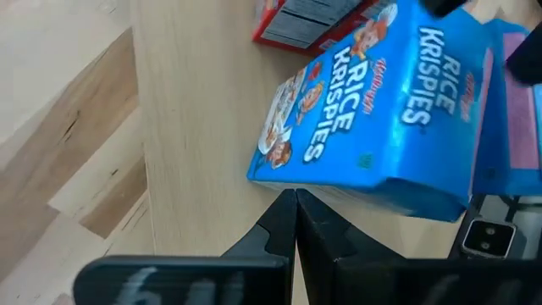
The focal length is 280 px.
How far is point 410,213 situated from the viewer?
10.4cm

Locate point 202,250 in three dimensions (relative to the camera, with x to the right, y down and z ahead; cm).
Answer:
(-4.6, 6.2, 17.9)

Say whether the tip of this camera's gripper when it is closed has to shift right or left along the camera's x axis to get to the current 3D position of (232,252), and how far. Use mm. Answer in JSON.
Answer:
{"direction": "left", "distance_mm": 19}

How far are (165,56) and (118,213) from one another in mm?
118

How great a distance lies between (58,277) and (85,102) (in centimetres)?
12.2

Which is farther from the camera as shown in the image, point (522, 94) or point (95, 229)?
point (95, 229)

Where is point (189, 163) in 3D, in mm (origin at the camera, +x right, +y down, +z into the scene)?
(-55, 6, 180)

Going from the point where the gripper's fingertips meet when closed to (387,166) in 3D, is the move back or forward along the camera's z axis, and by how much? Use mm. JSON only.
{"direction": "back", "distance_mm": 27}

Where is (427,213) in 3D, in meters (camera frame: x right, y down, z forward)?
(0.056, 0.021, 0.099)

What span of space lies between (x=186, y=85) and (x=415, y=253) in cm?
30.0

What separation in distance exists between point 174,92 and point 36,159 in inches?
4.12

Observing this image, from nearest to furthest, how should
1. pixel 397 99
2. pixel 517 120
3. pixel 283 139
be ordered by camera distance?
pixel 397 99
pixel 517 120
pixel 283 139

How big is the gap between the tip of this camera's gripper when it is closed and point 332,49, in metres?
0.076

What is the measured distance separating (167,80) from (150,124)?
0.031 metres

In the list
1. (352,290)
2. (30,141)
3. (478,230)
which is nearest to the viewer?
(352,290)

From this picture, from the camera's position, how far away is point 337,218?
0.078 meters

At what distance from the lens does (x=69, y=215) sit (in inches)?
7.39

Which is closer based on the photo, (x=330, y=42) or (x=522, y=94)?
(x=522, y=94)

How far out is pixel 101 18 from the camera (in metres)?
0.204

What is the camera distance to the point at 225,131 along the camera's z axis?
191 millimetres

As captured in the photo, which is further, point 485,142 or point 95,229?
point 95,229

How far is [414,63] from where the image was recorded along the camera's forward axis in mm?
87

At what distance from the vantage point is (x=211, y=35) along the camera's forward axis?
192mm

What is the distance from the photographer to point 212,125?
0.615ft

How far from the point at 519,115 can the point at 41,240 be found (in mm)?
273

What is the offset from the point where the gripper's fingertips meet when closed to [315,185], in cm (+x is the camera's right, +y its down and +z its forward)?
(0.8, -0.6, 0.4)

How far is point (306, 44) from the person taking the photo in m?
0.200
